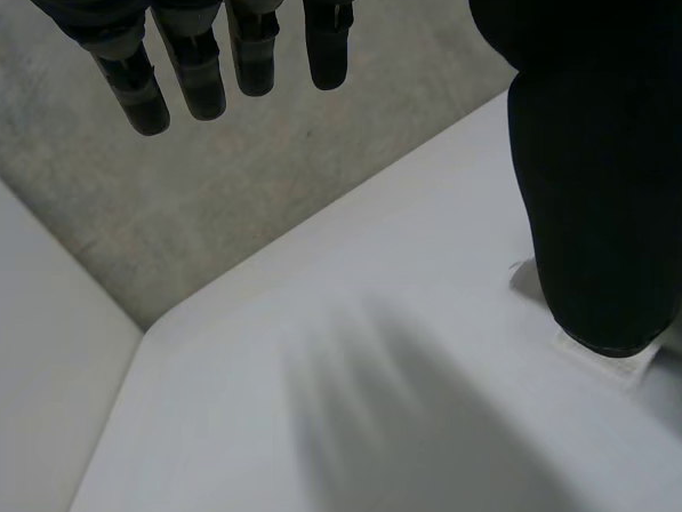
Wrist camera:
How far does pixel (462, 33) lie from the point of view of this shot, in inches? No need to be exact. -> 24 inches
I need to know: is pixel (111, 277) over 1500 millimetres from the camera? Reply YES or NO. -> NO
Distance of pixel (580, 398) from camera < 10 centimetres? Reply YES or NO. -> NO
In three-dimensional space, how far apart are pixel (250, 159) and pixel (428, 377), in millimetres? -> 457 millimetres
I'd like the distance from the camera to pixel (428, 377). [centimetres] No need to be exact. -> 24 centimetres
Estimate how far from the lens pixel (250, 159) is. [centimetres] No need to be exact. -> 62 centimetres
